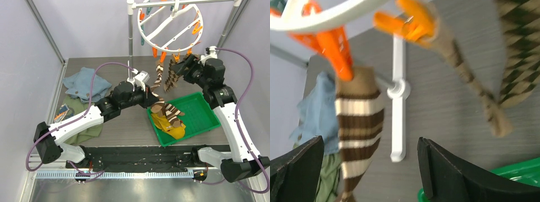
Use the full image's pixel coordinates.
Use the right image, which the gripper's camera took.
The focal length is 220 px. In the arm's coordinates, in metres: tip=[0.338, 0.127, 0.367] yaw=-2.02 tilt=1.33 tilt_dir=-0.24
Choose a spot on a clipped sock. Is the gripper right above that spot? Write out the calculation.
Clipped sock: pixel (360, 124)
Where the gripper would land: (497, 180)
Error right in the image ≈ -0.044 m
Error up in the image ≈ 0.033 m
Image right, in the arm's axes = (cos(yaw), sin(yaw)) = (cos(-2.02), sin(-2.02)) = (-0.434, -0.901)
Image up, in the arm's axes = (-sin(yaw), cos(yaw)) = (0.901, -0.434)
Move = error right * image right + error up * image up = -0.044 * (-0.434, -0.901) + 0.033 * (0.901, -0.434) = (0.049, 0.025) m
Goal = tip + move = (0.338, 0.127) + (0.049, 0.025) = (0.387, 0.152) m
Length of the move = sqrt(0.049^2 + 0.025^2) = 0.055 m
Lined up (within 0.02 m)? 0.055 >= 0.02, so no
